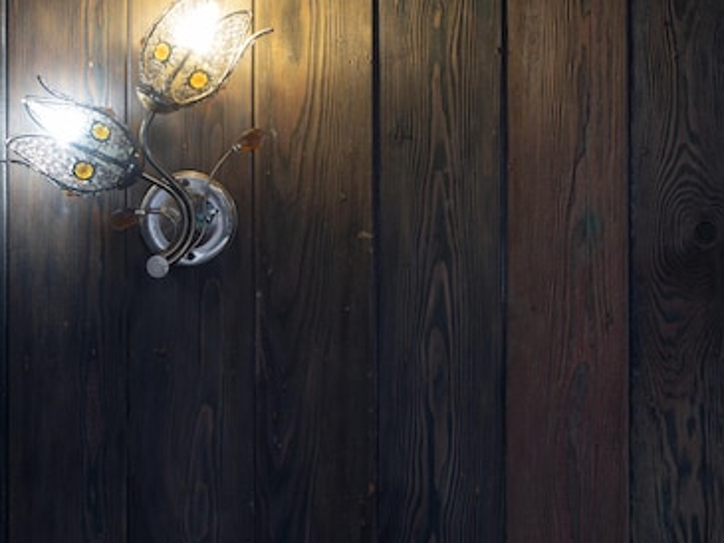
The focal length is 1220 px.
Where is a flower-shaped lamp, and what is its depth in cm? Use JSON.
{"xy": [129, 157], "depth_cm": 132.5}
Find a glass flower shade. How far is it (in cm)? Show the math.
Pixel: (191, 50)
Opposite edges: (145, 106), (239, 10)
Size in the image = √((239 - 145)² + (106 - 10)²) = 134 px
True size ≈ 14.5 cm
Distance = focal length · true size / size in the image = 1220 · 14.5 / 134 = 132.0 cm
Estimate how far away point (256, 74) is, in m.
1.410
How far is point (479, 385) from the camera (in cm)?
140.6
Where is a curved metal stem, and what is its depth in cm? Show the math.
Pixel: (171, 191)
Opposite edges: (143, 117), (187, 252)
Size in the image = √((187 - 143)² + (252 - 117)²) = 142 px
True size ≈ 15.6 cm
Distance = focal length · true size / size in the image = 1220 · 15.6 / 142 = 134.0 cm
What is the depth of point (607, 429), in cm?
139.7
